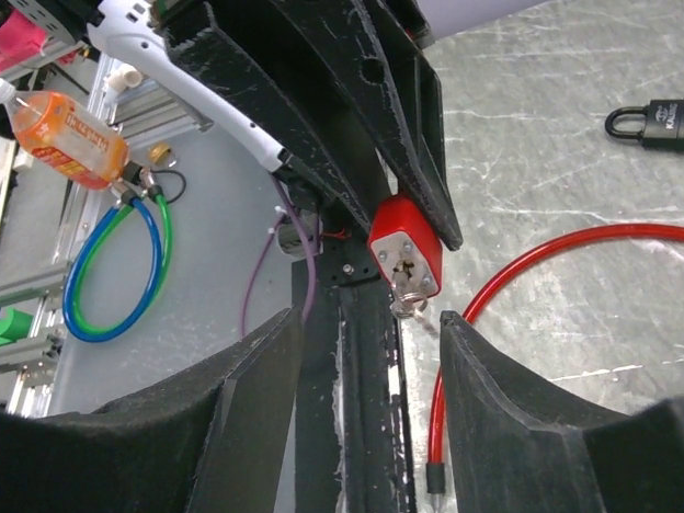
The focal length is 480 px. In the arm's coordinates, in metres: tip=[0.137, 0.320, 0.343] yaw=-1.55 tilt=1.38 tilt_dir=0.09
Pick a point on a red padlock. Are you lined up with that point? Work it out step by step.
Red padlock: at (406, 246)
Spot straight below the gripper: (510, 450)
Gap right in the image ≈ 0.010 m (measured in the arm's xy plane; from this camera angle, the point appears left of the landing spot)
Gap up in the image ≈ 0.031 m
Image right, in the arm's axes = (cos(yaw), sin(yaw)) = (cos(-1.55), sin(-1.55)) = (0.021, -1.000)
Image up, in the arm's axes = (-sin(yaw), cos(yaw)) = (1.000, 0.021)
Move = gap right · image right + gap up · image up = 0.010 · (0.021, -1.000) + 0.031 · (1.000, 0.021) = (0.031, -0.009) m
Target = tip + move = (0.137, 0.320) + (0.031, -0.009) = (0.168, 0.311) m
Length of the move = √(0.031² + (-0.009)²) = 0.032 m
Lined up (within 0.02 m)? 0.032 ≥ 0.02, so no
